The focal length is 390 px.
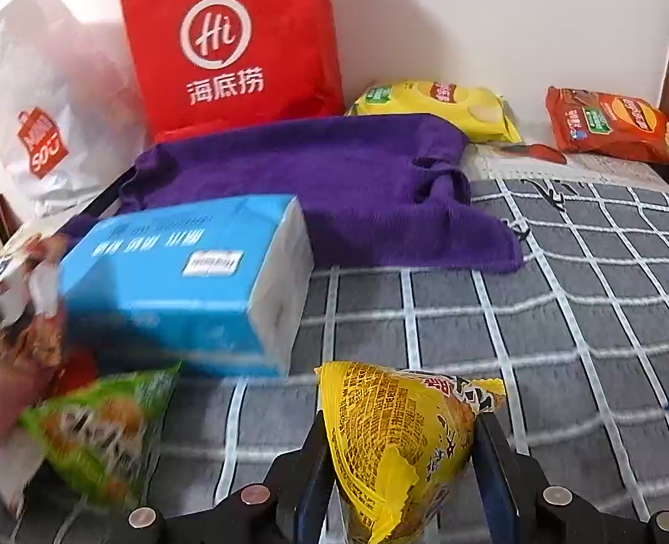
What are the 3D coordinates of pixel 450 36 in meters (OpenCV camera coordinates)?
(0.127, -0.301, 0.406)

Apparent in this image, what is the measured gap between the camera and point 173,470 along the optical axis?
0.151 metres

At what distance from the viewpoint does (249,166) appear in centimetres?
39.0

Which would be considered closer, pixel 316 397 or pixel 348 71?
pixel 316 397

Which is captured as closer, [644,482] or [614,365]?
[644,482]

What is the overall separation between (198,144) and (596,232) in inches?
16.20

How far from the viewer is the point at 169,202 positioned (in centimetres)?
36.2

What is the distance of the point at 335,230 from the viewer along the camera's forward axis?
8.90 inches

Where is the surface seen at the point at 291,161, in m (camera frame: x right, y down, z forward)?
(-0.046, -0.111, 0.380)

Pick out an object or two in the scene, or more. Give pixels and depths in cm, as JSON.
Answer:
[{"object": "grey checked blanket", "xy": [588, 336], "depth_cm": 16.6}, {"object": "tissue pack", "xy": [179, 286], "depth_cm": 16.1}, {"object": "red Hi paper bag", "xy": [230, 28], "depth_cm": 33.8}, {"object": "yellow pyramid snack bag", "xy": [399, 443], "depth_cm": 7.9}, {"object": "purple towel", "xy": [337, 185], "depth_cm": 32.3}]

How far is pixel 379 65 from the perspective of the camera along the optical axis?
0.446 m

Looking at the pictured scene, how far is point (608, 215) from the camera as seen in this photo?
0.822 feet

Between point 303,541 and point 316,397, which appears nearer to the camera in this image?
point 303,541

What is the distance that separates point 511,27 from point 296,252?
0.416 meters

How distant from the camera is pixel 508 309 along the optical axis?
193mm

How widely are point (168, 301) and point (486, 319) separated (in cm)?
15.5

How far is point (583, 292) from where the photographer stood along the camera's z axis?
191 mm

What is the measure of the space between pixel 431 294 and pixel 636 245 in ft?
0.549
